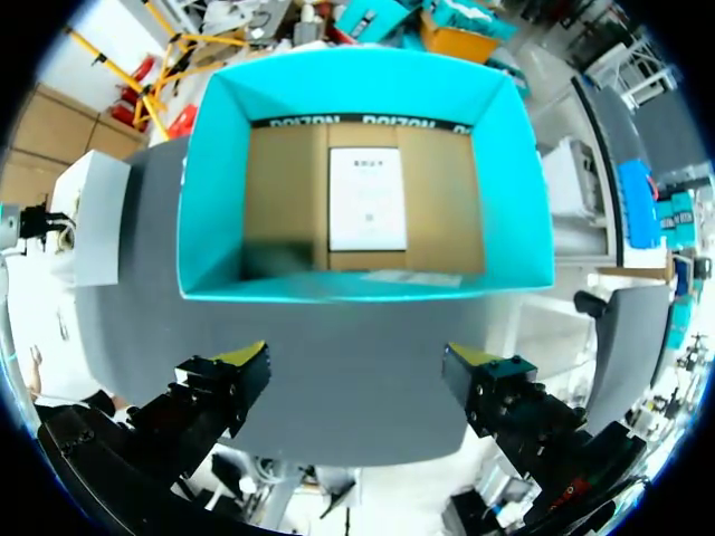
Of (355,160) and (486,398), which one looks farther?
(355,160)

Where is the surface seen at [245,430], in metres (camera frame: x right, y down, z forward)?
(-0.226, 0.332, 0.349)

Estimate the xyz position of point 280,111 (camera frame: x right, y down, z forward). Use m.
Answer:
(-0.121, -0.242, 0.302)

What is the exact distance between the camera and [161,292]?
0.346 metres

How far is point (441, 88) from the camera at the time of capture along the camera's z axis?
0.249m

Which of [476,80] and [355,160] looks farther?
[355,160]

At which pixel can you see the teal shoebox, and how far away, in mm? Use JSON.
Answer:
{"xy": [218, 190], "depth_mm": 263}

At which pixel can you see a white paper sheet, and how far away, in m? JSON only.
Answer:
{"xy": [366, 199], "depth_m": 0.346}

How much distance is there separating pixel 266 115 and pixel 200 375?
383 mm

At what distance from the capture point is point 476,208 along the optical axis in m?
0.348

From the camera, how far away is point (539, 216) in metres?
0.213

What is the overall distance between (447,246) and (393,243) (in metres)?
0.085

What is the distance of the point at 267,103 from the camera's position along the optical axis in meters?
0.280

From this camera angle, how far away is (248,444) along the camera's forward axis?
35.0 cm

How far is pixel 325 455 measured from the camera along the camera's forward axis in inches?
13.86

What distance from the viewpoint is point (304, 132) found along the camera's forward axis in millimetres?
342

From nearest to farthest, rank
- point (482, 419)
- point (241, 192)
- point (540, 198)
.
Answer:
point (482, 419) → point (540, 198) → point (241, 192)

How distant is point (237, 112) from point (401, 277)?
34.8cm
